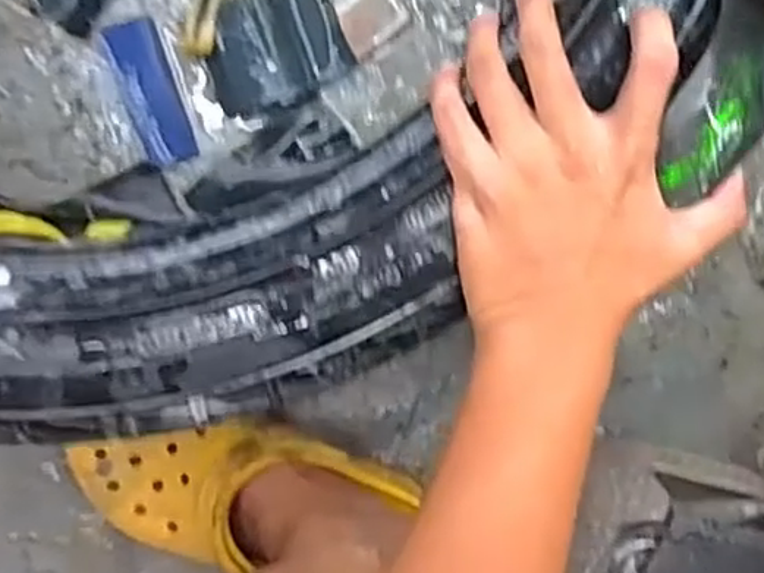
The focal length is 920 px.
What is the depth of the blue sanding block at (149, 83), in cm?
61.4
